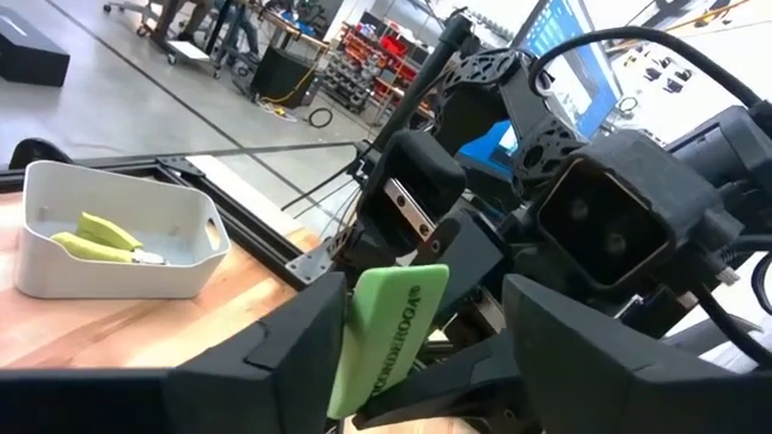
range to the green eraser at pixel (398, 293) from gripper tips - 0.5 inches
